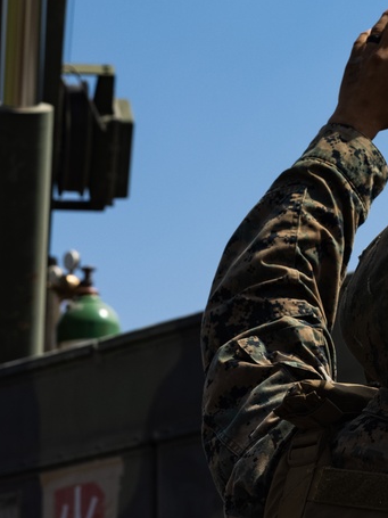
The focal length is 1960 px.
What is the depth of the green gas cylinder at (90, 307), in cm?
803.1
